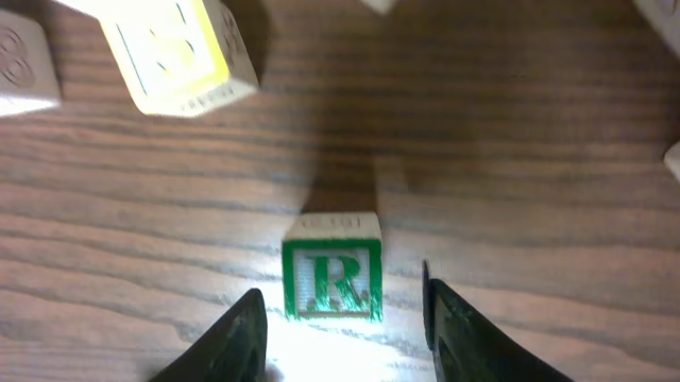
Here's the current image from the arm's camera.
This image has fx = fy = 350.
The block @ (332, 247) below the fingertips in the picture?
no
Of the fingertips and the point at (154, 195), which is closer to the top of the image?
the point at (154, 195)
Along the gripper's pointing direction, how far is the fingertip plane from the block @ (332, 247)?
2.0 centimetres
